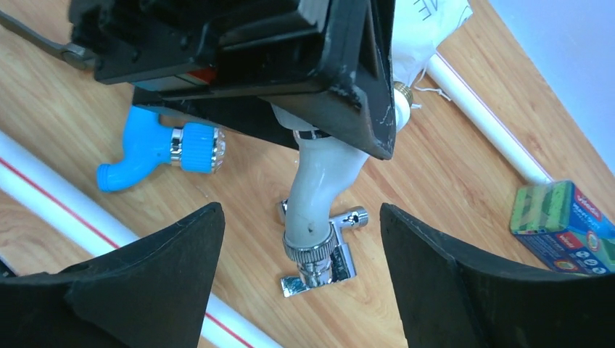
Give the lateral move that would center the gripper on the blue faucet at (x=188, y=146). 77 millimetres to the left
Would the gripper still be short of the blue faucet at (x=188, y=146) after advancing 100 millimetres in the direction it points? no
Where is the pipe at (x=32, y=184) left-right relative to the gripper fingers, and how far? 156 millimetres to the left
What's the distance from my viewpoint to the pipe at (x=32, y=184)? 184 millimetres
